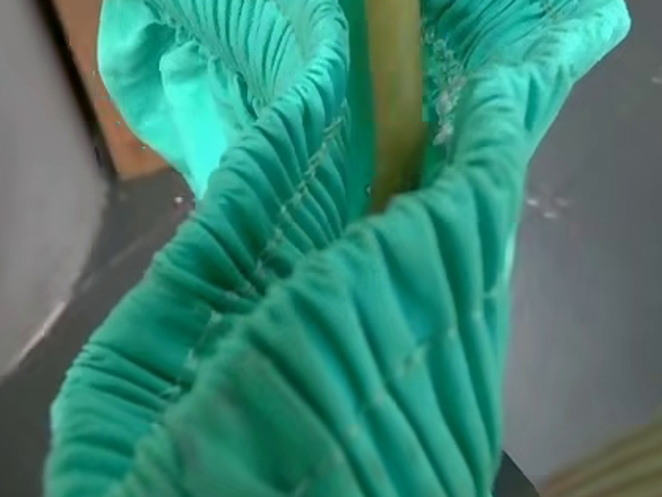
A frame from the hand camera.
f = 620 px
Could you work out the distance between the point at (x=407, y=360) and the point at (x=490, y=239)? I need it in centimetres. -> roughly 2.0 cm
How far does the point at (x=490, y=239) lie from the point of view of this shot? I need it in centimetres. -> roughly 8.5 cm
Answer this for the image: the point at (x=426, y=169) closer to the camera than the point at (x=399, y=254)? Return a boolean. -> false
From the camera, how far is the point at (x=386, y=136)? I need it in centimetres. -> roughly 10.2 cm
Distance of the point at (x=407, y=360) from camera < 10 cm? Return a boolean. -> true
